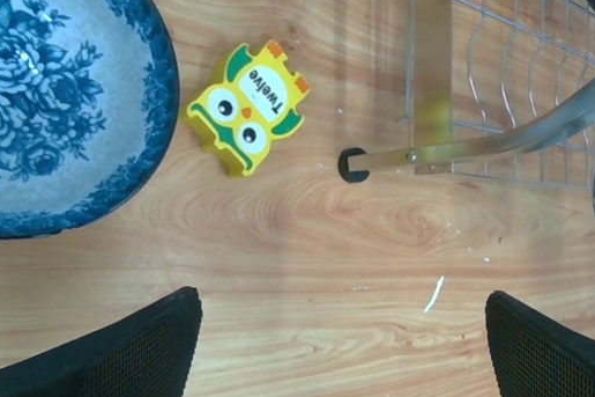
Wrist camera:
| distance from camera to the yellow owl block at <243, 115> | 26.6cm |
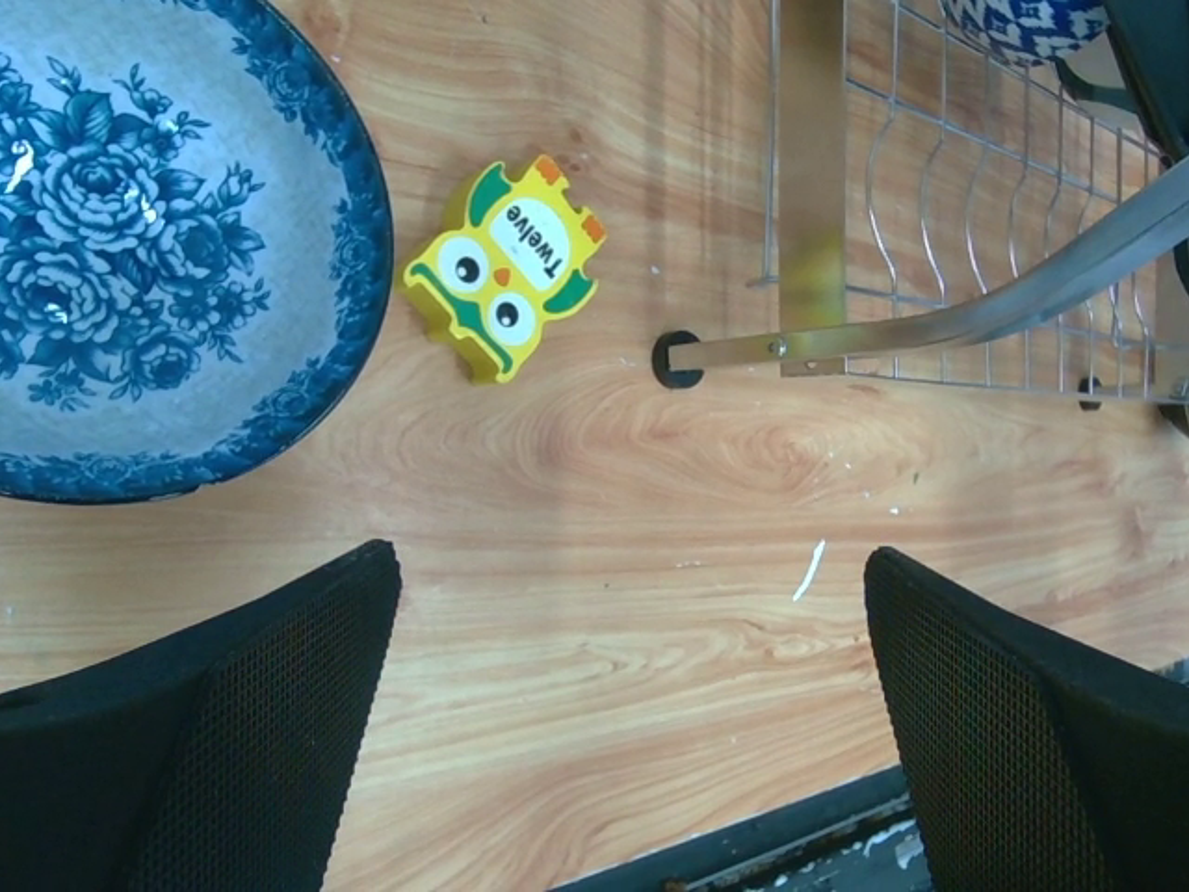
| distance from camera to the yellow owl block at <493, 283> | 25.5cm |
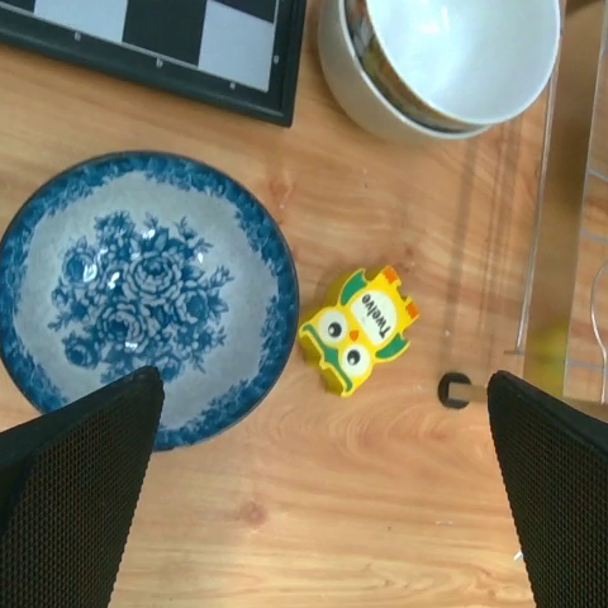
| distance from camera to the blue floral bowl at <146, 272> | 25.7cm |
